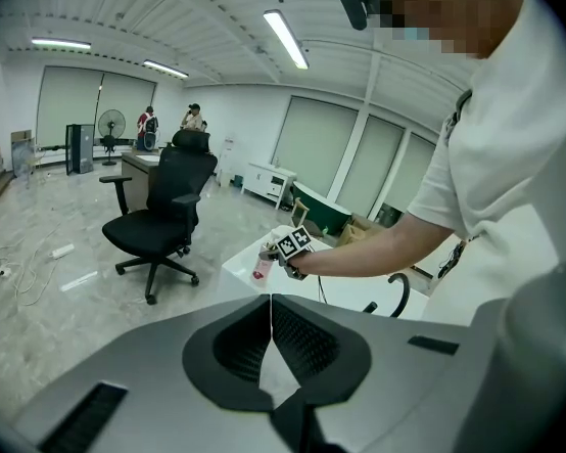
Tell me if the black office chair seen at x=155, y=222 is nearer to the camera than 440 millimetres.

no

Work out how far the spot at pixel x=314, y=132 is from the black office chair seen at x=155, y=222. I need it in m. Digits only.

3.335

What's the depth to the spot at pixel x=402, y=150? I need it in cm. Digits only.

245.4

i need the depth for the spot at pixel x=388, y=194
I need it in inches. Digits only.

111.3

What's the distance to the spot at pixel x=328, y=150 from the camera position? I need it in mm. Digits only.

3037

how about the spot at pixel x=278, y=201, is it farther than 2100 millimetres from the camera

yes

